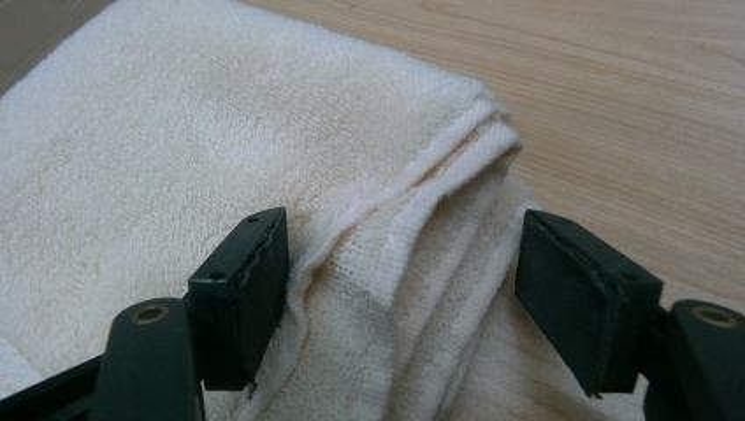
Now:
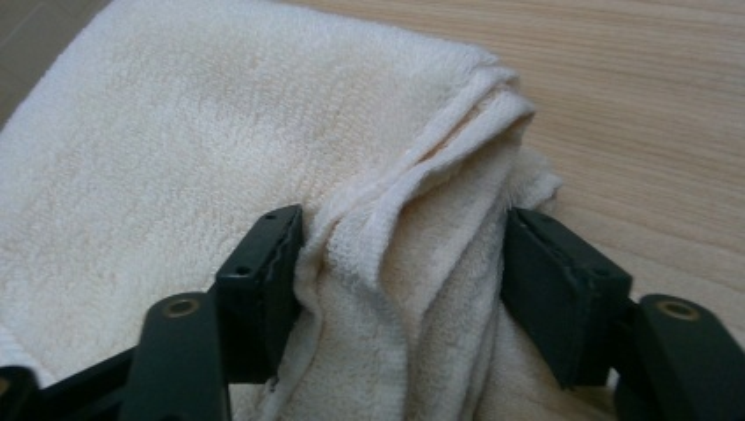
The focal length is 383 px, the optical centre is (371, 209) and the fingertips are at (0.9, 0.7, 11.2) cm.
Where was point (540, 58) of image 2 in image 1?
[516, 93]
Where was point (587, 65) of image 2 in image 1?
[557, 104]
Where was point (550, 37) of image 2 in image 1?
[526, 75]
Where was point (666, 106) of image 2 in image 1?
[623, 146]
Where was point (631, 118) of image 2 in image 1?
[593, 154]
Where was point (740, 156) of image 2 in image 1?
[680, 196]
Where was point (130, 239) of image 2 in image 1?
[117, 230]
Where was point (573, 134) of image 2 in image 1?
[543, 164]
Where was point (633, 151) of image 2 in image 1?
[593, 184]
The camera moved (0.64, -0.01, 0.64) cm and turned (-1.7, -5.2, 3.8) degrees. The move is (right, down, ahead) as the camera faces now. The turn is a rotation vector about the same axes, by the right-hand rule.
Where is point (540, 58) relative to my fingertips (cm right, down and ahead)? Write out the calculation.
Same point in image 1: (516, 93)
Lens distortion: small
With the camera's turn undone = (516, 93) rotated by (1.7, 5.2, -3.8) degrees = (550, 65)
Disparity in x = 550 - 540 = 10 px
Pixels from centre = 550 - 371 = 179 px
Depth = (focal length * move right - pixels from centre * move ahead) / disparity = (383 * 0.64 - 179 * 0.64) / 10 = (245.12 - 114.56) / 10 = 130.56 / 10 = 13.1 cm
Right of the camera = (x - centre x) * depth / focal length = (540 - 371) * 13.1 / 383 = 5.8 cm
Down from the camera = (y - centre y) * depth / focal length = (58 - 209) * 13.1 / 383 = -5.2 cm
From the fingertips = (right, down, depth) - fingertips = (5.8, -5.2, 13.1) - (0.9, 0.7, 11.2) = (4.9, -5.9, 1.9) cm
If I closed now, would that point be between the fingertips? no
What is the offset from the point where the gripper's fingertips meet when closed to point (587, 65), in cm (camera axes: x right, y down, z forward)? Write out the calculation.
Same point in image 1: (557, 104)
Lens distortion: small
With the camera's turn undone = (557, 104) rotated by (1.7, 5.2, -3.8) degrees = (596, 72)
Disparity in x = 596 - 587 = 9 px, too small to triangulate
Depth ~ 12.8 cm
Right of the camera = (x - centre x) * depth / focal length = (587 - 371) * 12.8 / 383 = 7.2 cm
Down from the camera = (y - centre y) * depth / focal length = (65 - 209) * 12.8 / 383 = -4.8 cm
From the fingertips = (right, down, depth) - fingertips = (7.2, -4.8, 12.8) - (0.9, 0.7, 11.2) = (6.3, -5.5, 1.6) cm
If I closed now, would that point be between the fingertips? no
